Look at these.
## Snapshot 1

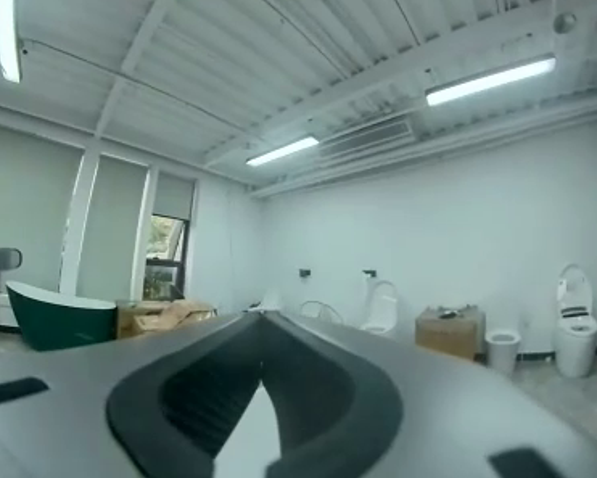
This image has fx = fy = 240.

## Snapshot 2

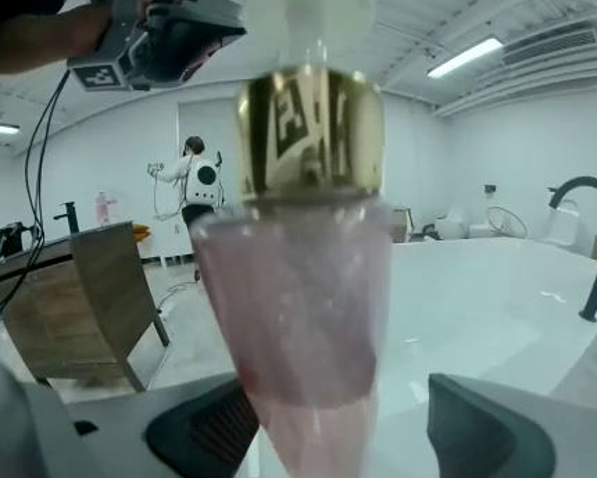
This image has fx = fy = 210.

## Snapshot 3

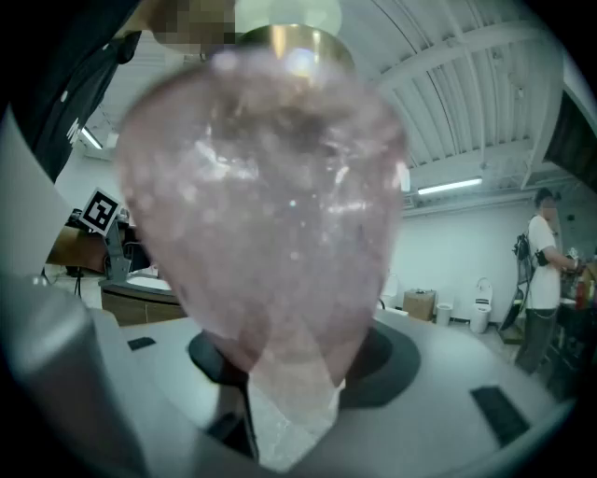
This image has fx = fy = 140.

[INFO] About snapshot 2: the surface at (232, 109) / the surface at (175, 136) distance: 3.5 feet
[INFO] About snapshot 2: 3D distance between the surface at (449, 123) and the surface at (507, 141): 4.9 feet
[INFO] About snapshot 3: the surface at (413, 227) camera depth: 10.4 feet
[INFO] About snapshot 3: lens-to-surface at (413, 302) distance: 7.4 feet
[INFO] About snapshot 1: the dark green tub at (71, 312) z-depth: 6.1 feet
